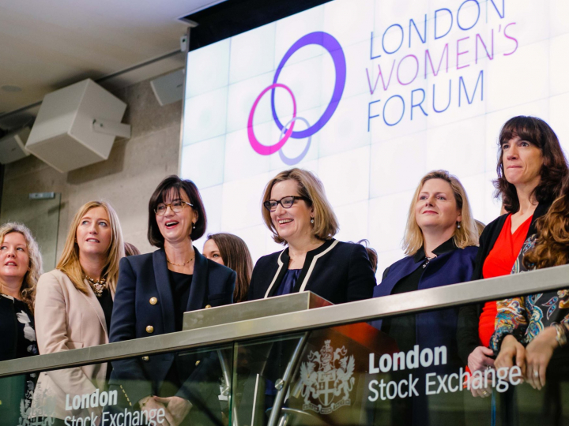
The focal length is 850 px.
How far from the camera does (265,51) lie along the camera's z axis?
5.32m

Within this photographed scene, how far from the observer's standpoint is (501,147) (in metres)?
3.01

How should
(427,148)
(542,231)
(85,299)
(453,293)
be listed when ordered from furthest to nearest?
(427,148) → (85,299) → (542,231) → (453,293)

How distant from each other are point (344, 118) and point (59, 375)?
2.59m

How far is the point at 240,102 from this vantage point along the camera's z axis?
538 cm

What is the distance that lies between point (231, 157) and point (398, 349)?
353 centimetres

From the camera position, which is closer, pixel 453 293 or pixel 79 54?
pixel 453 293

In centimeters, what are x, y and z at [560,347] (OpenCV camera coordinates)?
(56, 27, 170)

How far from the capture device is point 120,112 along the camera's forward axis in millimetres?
6675

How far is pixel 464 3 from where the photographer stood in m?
4.33

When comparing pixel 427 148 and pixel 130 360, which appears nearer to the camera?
pixel 130 360

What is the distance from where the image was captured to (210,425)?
2175 millimetres

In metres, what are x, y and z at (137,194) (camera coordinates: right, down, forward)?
(-1.12, -0.14, 6.50)

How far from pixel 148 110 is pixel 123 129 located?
250mm

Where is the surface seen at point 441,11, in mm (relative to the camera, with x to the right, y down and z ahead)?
(820, -1056, 4432)

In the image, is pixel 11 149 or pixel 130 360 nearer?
pixel 130 360

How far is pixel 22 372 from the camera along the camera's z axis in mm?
2729

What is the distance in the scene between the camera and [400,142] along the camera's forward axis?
4.41 meters

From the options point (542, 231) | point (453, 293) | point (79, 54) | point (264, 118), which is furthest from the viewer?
point (79, 54)

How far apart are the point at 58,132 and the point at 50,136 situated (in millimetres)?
90

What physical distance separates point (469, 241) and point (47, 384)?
1.52 meters

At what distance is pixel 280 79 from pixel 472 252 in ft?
8.34

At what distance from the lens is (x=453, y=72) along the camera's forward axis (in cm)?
427
